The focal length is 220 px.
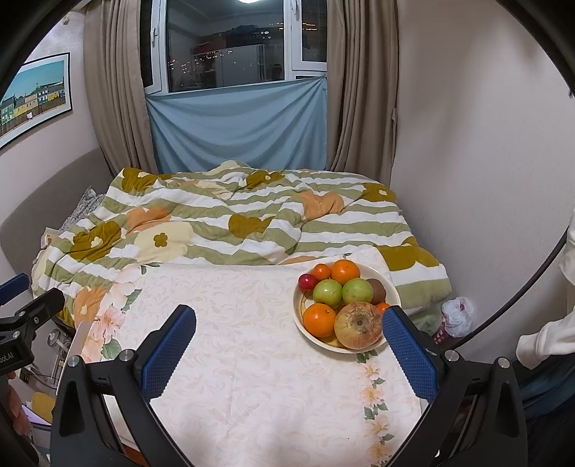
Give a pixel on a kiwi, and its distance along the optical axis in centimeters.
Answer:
[378, 289], 36.7 centimeters

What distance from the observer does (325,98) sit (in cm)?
125.1

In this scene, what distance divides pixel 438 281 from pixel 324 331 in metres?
0.46

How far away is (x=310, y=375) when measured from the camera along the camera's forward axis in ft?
0.98

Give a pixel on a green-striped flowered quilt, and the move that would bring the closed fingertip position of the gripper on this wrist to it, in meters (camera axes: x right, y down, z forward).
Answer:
(234,223), offset (-0.214, -0.126, 0.723)

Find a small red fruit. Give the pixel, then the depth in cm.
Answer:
[306, 281], 38.9 cm

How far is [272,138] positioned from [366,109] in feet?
2.23

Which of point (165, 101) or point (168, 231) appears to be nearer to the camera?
point (168, 231)

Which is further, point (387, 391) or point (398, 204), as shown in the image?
point (398, 204)

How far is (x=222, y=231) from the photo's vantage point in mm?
849

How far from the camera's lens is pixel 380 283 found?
0.38 meters

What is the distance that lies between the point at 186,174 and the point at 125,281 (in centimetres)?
110.5

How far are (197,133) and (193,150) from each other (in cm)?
14.1

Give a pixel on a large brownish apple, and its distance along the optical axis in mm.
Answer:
(358, 325), 281 mm

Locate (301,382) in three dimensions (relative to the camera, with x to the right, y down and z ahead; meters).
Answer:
(0.020, 0.208, 0.290)

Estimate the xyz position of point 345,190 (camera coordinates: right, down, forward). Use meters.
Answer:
(0.290, -0.284, 1.077)

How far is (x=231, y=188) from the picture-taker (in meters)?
1.15

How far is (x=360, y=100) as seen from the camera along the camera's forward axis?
109.2 cm

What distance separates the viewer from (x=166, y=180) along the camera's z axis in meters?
1.19

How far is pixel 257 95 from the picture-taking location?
1.23 m

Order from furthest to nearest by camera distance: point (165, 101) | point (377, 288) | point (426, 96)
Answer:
point (165, 101), point (426, 96), point (377, 288)

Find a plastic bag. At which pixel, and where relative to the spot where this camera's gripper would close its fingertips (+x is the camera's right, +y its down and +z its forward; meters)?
[455, 316], offset (0.620, 0.227, 0.487)
